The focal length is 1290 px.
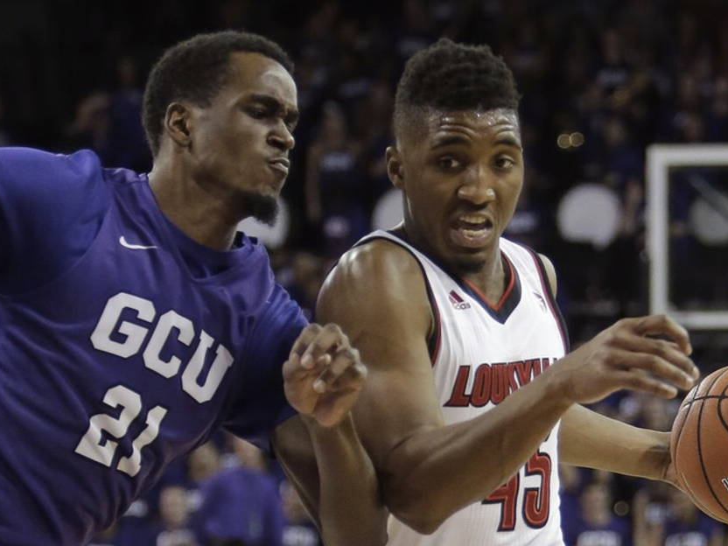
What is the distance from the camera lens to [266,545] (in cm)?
1143

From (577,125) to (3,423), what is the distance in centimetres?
1116

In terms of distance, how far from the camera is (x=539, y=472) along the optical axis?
353 cm

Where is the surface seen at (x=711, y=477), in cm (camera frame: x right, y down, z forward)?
(95, 56, 352)

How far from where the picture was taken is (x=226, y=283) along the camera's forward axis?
136 inches

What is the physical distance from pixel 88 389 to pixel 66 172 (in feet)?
1.78

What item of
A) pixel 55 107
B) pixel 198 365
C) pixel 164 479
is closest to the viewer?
pixel 198 365

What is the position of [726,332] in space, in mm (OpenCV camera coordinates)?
(3307, 547, 11790)

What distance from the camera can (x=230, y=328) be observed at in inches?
135

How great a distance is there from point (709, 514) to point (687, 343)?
123 centimetres

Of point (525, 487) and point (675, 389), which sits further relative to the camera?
point (525, 487)

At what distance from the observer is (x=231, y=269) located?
11.5 ft

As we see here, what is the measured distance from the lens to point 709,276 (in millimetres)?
10527

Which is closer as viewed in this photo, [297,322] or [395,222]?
[297,322]

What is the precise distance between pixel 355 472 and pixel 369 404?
0.60 feet

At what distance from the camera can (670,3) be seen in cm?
1533

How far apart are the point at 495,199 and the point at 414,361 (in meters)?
0.52

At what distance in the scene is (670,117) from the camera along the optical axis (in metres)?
13.6

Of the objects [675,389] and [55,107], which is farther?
[55,107]

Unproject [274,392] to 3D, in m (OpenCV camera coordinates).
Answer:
(-0.25, 0.33, 3.57)

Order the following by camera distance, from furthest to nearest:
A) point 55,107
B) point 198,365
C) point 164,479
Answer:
point 55,107, point 164,479, point 198,365

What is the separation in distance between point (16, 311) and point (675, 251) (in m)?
8.50

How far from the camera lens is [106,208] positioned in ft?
10.9
